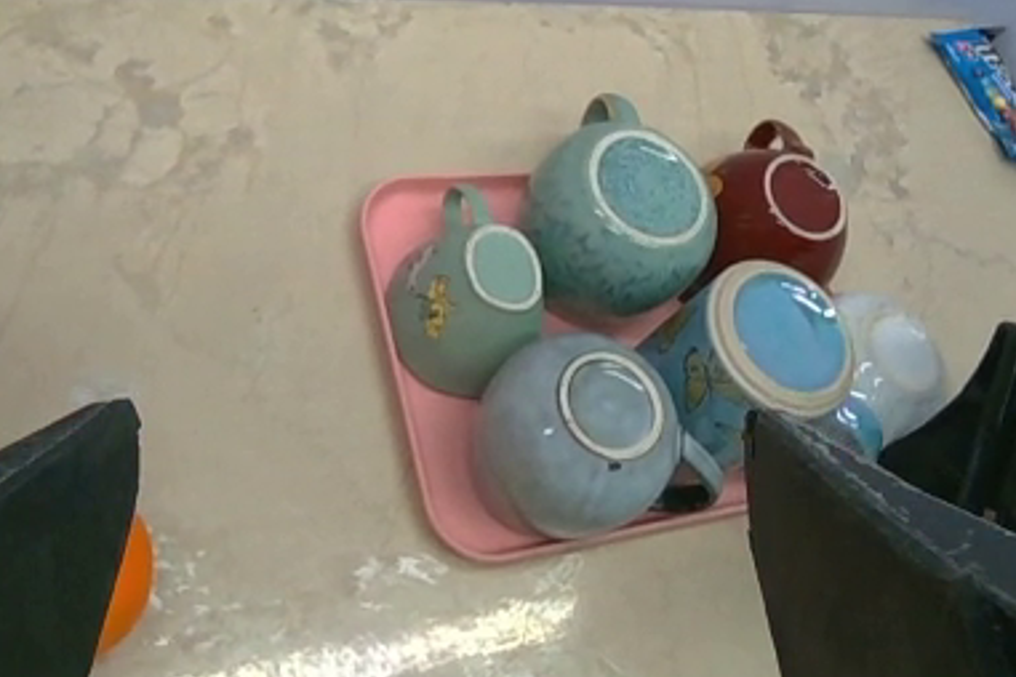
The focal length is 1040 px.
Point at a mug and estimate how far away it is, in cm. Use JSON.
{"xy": [468, 294], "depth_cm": 51.7}
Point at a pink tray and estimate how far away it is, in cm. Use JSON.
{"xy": [404, 209], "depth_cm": 59.5}
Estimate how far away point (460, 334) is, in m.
0.522
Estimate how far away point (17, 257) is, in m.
0.503
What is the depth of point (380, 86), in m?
0.635
